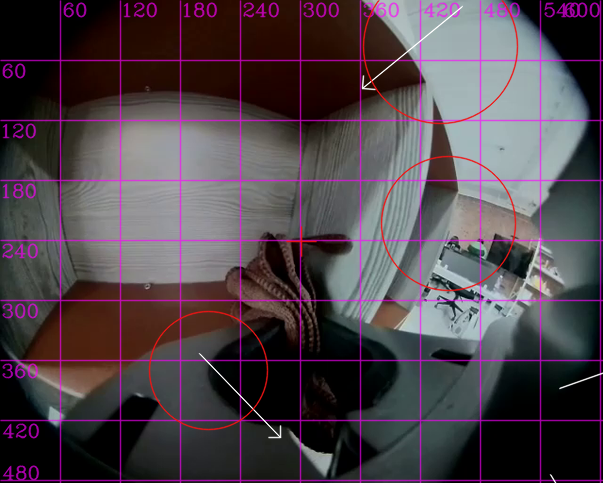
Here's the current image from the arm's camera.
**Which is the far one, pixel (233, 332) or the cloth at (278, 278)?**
the cloth at (278, 278)

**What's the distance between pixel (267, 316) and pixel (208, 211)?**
4.6 inches

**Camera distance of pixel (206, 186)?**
4.8 inches

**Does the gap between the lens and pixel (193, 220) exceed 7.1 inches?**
no

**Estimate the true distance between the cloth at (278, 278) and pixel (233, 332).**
1.6 inches

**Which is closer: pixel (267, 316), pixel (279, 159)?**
pixel (267, 316)

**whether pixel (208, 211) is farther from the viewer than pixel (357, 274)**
yes

